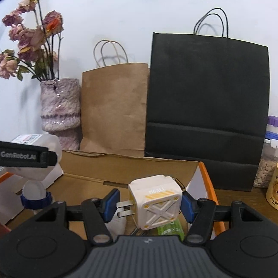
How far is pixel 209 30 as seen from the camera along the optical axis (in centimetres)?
32.8

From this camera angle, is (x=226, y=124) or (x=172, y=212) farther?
(x=226, y=124)

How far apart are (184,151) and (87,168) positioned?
0.21 metres

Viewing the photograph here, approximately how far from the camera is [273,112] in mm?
325

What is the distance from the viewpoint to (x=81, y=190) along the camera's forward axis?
30.2 cm

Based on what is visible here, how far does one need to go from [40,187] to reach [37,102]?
516 millimetres

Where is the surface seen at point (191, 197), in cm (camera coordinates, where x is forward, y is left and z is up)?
(10.7, -3.8, -4.3)

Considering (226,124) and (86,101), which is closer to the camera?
(226,124)

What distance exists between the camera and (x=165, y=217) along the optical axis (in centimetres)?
11.9

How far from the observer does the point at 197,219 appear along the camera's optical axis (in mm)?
67

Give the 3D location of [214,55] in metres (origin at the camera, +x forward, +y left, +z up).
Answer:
(0.257, -0.144, 0.169)

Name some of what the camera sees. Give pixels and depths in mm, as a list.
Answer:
- white charger (156, 201): 111 mm
- green packet (169, 230): 153 mm

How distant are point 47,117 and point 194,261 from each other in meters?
0.46

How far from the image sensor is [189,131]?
306 millimetres

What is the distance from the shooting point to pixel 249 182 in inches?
10.96

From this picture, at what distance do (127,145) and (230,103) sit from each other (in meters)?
0.26

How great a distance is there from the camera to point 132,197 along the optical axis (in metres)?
0.12
